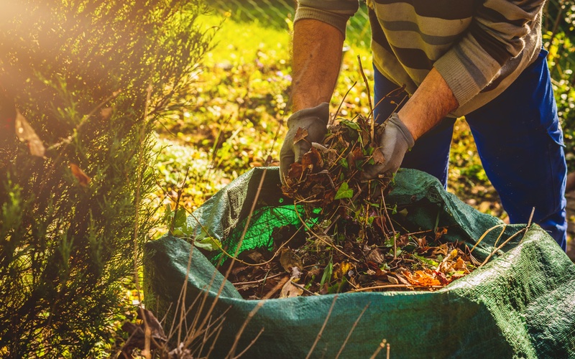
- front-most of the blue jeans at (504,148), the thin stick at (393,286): thin stick
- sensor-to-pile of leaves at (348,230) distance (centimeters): 147
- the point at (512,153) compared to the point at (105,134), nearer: point at (105,134)
